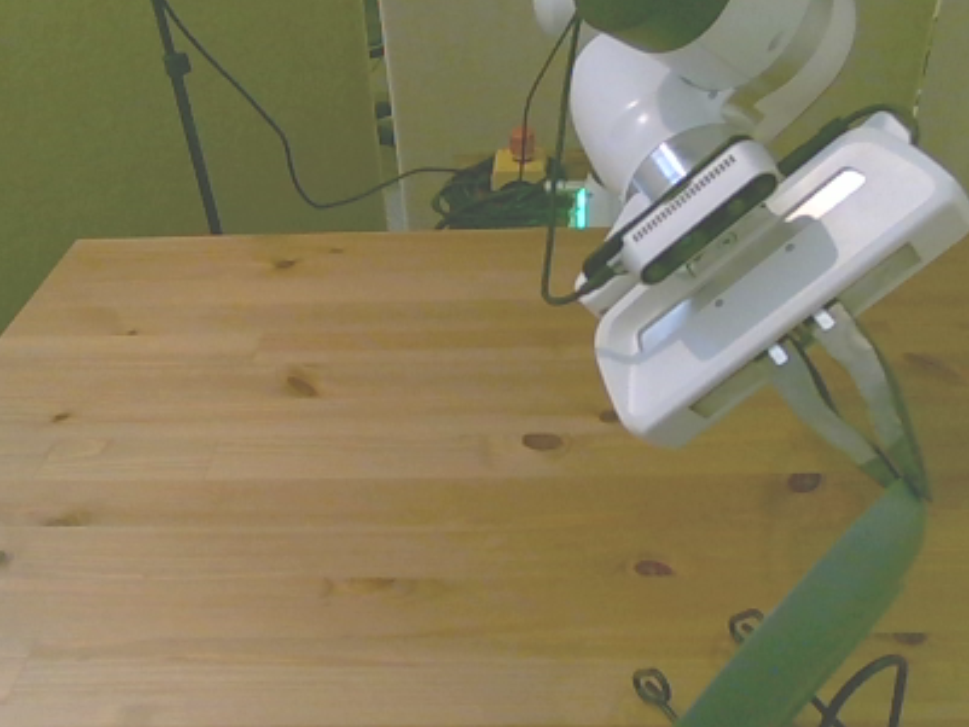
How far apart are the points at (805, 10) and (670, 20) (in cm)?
8.3
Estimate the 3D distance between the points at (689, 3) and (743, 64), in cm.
6.1
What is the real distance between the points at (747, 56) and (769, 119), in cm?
6.0
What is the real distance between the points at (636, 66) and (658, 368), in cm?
19.0
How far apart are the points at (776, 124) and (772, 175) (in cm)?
7.0
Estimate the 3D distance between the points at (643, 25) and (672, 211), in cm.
9.7
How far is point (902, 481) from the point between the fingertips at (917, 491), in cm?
0.7
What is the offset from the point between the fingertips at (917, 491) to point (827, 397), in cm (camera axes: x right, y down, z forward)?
-2.8, -3.7, 3.1
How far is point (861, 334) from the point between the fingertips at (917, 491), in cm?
7.8
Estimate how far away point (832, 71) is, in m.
0.52
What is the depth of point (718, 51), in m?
0.49
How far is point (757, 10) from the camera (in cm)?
47.2
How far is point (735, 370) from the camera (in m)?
0.47
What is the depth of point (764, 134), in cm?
54.9
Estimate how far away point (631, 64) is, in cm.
56.2
